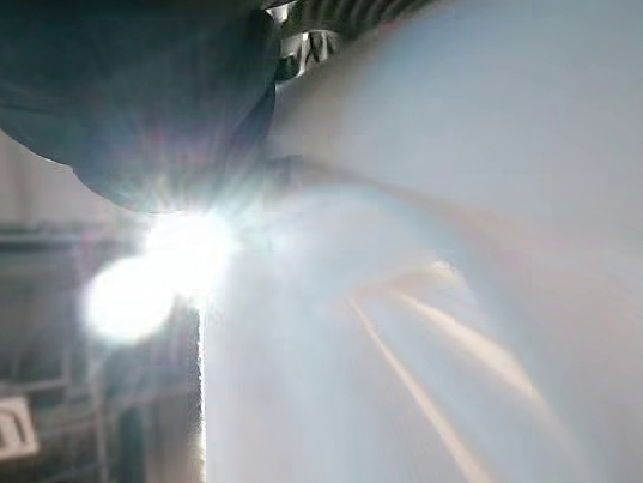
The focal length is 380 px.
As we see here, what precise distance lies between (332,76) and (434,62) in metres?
0.021

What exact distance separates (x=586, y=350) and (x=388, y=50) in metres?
0.067

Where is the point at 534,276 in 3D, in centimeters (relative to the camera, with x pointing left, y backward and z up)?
(-3.5, -6.7, -0.6)

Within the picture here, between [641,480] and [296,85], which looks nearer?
[641,480]

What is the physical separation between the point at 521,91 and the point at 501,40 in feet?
0.036

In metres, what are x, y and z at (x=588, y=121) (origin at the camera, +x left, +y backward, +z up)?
(-0.043, -0.065, 0.019)

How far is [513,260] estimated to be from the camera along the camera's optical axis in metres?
0.067

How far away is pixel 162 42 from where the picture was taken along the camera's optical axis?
0.193 feet

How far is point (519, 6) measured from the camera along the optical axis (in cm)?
7.1

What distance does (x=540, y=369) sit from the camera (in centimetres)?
7.0

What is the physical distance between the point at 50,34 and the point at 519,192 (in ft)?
0.257

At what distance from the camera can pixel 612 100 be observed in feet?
0.207

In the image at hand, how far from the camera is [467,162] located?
74mm

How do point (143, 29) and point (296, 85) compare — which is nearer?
point (143, 29)

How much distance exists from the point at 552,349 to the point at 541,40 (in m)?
0.054

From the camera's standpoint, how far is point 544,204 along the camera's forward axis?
0.067m

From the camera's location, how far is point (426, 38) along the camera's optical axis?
81 millimetres

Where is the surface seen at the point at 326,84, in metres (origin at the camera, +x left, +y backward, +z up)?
(-0.001, -0.087, 0.036)

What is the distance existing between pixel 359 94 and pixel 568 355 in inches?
2.50

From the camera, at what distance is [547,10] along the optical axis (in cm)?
6.8
